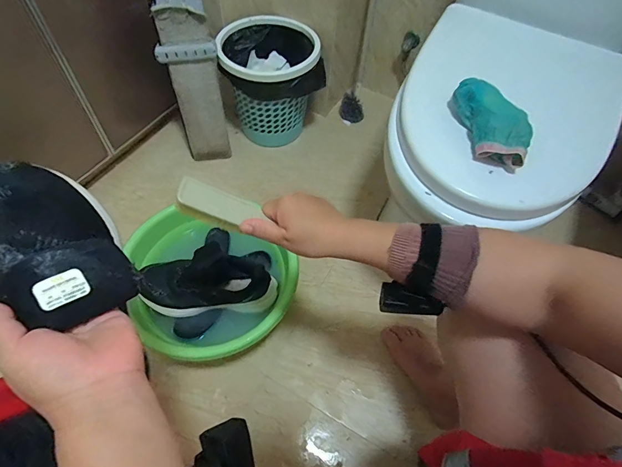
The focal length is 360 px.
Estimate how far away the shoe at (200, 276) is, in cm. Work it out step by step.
Edges: (139, 289), (277, 281)
True size parallel to the image plane ≈ 29.3 cm
Size in the image = √((277 - 139)² + (289 - 281)²) = 138 px
Depth = focal length × true size / size in the image = 360 × 29.3 / 138 = 76.4 cm
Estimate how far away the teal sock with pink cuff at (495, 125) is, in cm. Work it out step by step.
Edges: (451, 95), (525, 157)
True size parallel to the image plane ≈ 14.6 cm
Size in the image = √((525 - 451)² + (157 - 95)²) = 97 px
Depth = focal length × true size / size in the image = 360 × 14.6 / 97 = 54.2 cm
